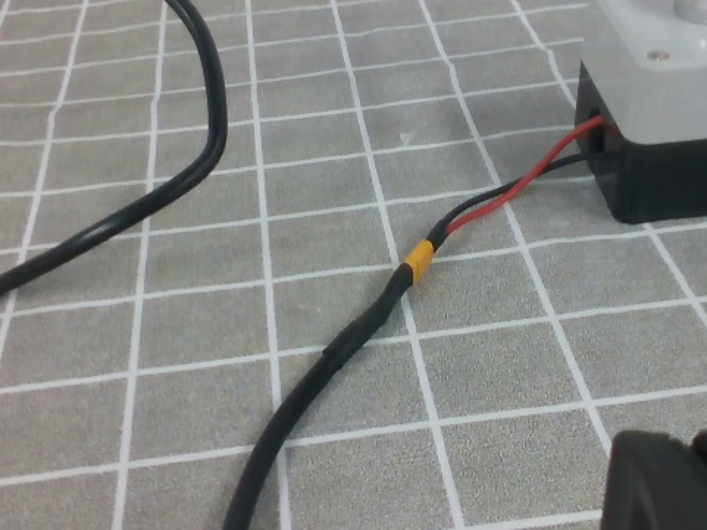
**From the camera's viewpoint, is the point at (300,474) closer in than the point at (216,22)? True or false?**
true

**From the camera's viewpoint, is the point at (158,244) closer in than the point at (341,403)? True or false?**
false

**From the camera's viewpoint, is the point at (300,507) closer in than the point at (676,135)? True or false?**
true

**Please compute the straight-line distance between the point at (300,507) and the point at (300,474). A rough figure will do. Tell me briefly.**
Around 12 mm, point to point.

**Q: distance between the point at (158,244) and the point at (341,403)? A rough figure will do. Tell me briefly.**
It's about 117 mm.

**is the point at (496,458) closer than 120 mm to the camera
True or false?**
false

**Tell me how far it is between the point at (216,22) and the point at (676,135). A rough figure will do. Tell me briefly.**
~286 mm

